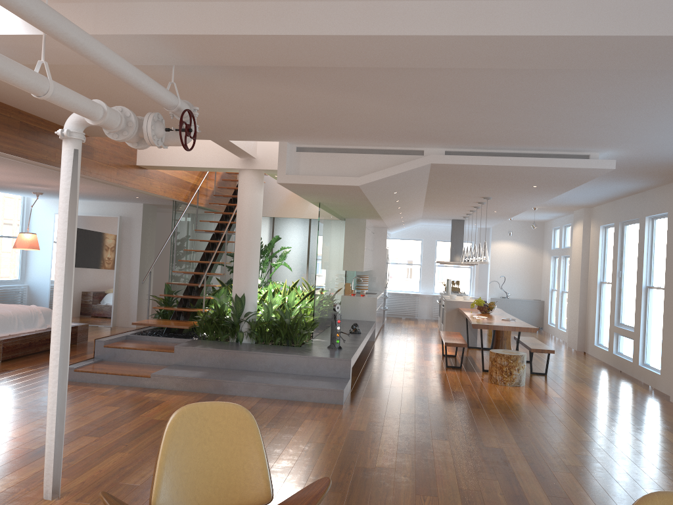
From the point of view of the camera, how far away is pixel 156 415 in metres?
5.23

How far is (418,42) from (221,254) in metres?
6.81

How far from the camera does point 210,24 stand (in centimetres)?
305

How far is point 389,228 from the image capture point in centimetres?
1357

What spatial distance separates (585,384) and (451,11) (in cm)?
634

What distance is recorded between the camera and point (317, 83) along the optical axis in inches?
161

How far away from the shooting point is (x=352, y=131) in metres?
5.54

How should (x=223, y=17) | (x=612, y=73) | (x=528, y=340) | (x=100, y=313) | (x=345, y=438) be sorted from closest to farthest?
(x=223, y=17)
(x=612, y=73)
(x=345, y=438)
(x=528, y=340)
(x=100, y=313)

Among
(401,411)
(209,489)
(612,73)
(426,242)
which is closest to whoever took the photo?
(209,489)

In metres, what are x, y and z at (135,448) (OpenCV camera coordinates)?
(-1.50, 1.46, 4.34)

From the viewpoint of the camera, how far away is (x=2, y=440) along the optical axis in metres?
4.37

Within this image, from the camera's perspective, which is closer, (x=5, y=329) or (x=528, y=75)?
(x=528, y=75)

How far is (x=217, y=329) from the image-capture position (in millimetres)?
7463

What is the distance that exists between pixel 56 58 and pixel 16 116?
210cm

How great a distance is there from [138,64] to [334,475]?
9.80 ft

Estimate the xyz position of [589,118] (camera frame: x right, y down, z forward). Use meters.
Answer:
(1.99, -1.06, 4.60)

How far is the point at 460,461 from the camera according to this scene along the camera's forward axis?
14.5 feet

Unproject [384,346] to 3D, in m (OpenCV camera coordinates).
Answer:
(0.84, 1.65, 10.22)

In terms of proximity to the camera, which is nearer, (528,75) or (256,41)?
(256,41)

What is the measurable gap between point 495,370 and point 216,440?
5343mm

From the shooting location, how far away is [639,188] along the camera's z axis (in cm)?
817

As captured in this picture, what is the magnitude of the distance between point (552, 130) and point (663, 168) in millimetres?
2321

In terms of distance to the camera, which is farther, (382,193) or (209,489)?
(382,193)
